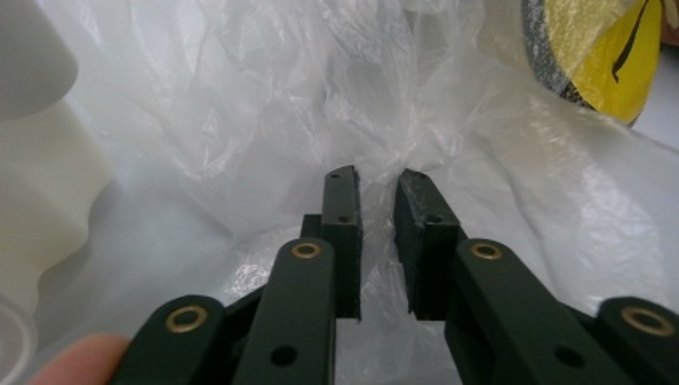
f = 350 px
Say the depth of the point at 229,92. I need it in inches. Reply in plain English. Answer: The point at 229,92 appears at a camera distance of 4.4 inches.
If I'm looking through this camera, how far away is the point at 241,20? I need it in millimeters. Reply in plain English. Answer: The camera is separated from the point at 241,20 by 119 millimeters.
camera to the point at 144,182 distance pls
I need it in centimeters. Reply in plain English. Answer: Relative to the camera, the point at 144,182 sits at a depth of 10.2 centimeters.
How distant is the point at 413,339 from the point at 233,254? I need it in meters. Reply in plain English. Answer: A straight line from the point at 233,254 to the point at 413,339 would be 0.051 meters long.
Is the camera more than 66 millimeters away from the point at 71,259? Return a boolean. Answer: true
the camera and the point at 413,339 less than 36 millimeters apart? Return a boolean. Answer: false
